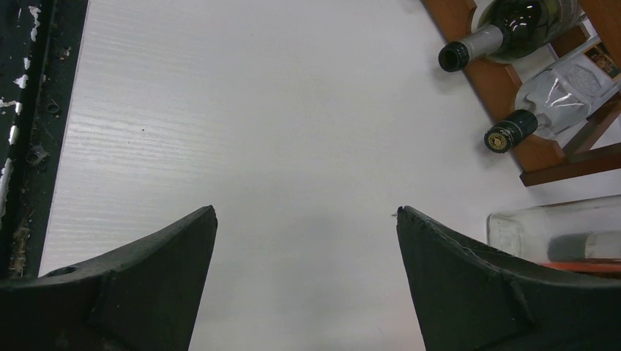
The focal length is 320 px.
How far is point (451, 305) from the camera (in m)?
0.093
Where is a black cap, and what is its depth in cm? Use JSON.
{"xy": [510, 131], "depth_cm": 30.2}
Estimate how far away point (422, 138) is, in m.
0.312
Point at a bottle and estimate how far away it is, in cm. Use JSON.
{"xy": [563, 94], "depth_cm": 31.8}
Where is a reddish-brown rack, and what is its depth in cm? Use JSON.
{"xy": [551, 164], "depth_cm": 33.6}
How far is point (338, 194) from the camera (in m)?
0.258
